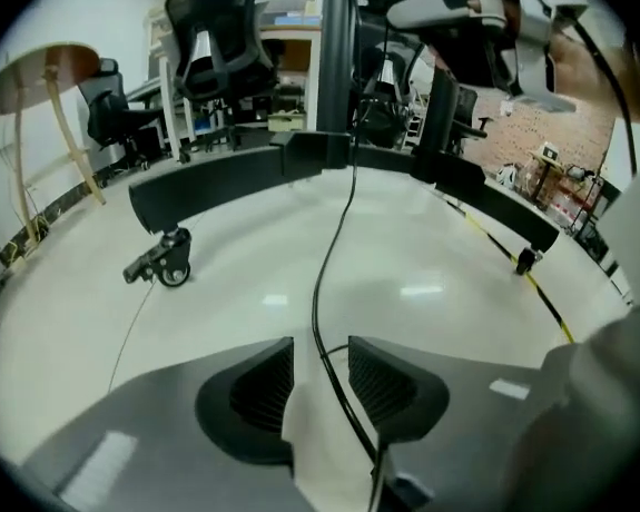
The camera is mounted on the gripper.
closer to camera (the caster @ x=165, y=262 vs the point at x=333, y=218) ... caster @ x=165, y=262
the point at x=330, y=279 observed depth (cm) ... 19.8
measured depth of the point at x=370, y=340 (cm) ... 9.8
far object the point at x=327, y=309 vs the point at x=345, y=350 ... point at x=327, y=309
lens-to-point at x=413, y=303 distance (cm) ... 17.7
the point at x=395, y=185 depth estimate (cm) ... 48.4
